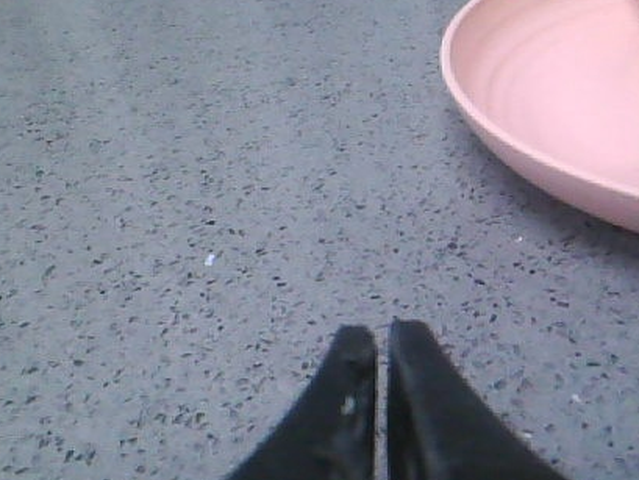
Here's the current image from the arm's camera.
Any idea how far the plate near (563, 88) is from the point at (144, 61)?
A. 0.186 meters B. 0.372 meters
A

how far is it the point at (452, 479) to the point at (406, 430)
0.017 meters

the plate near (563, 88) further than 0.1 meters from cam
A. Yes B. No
A

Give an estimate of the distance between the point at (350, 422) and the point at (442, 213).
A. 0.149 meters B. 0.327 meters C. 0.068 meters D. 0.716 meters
A

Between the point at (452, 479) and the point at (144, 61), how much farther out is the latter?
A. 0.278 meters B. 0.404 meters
A

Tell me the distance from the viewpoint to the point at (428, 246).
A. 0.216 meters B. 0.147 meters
A

